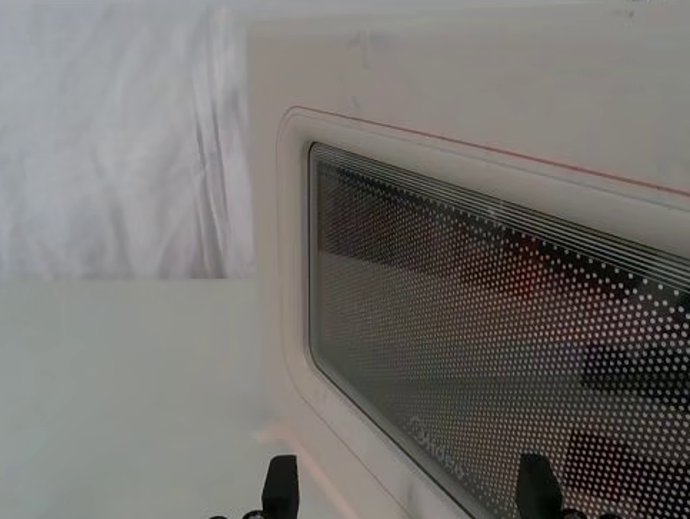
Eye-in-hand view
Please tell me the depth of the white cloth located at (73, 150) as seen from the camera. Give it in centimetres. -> 66.2
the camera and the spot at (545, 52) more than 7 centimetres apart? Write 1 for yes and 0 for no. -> 1
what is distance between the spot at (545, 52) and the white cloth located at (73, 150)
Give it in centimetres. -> 62.4
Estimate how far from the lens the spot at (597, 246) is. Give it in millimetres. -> 168
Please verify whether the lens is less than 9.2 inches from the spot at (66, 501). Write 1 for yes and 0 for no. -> 0
